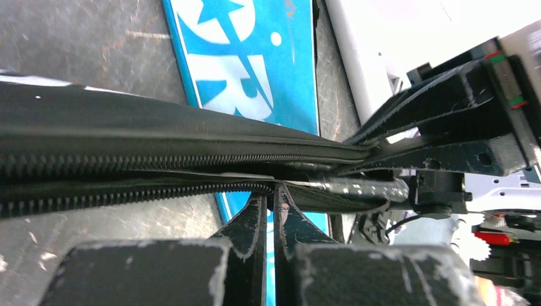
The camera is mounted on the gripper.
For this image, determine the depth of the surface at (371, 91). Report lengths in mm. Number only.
471
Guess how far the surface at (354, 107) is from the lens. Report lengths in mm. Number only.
511
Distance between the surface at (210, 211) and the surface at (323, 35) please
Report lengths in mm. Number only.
355
